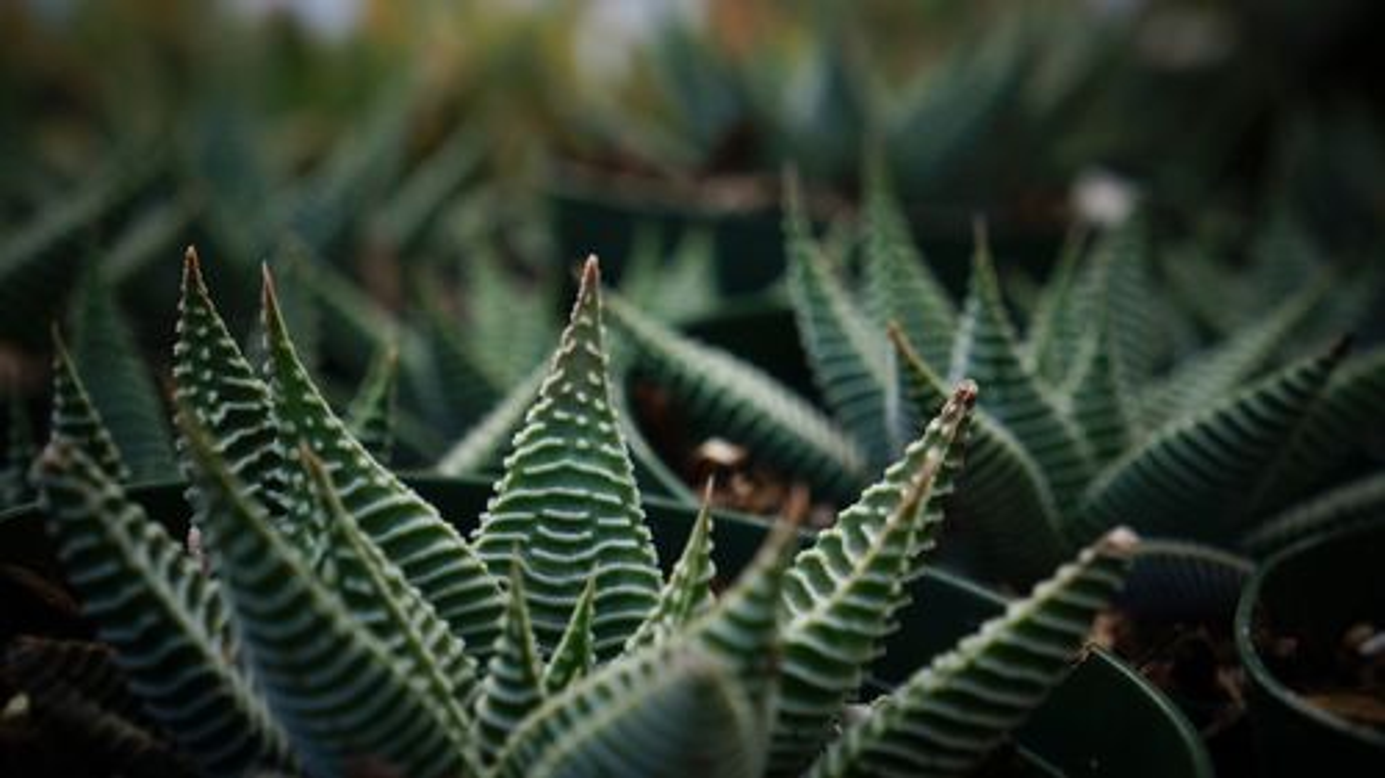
Give the depth of the green leaf located at (574, 496) relative to the camera. Answer in cm. Round it. Just the number. 27
How much does the rosette of leaves located at (519, 593) measure along its longest side? Answer in cm. Round it. Just the number. 10
